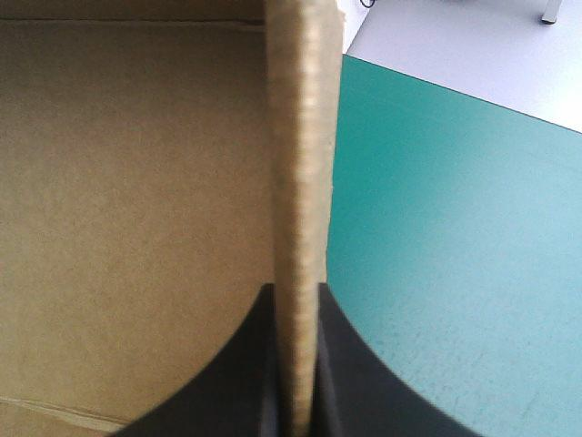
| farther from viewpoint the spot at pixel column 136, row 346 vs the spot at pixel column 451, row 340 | The spot at pixel column 451, row 340 |
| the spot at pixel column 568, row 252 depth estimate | 42.1cm |
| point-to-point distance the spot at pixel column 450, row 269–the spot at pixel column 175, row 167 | 32.7cm |
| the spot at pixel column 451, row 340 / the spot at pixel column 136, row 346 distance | 29.2cm |
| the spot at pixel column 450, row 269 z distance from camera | 42.5cm |
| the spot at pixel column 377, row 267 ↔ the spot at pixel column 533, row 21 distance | 122.1cm |
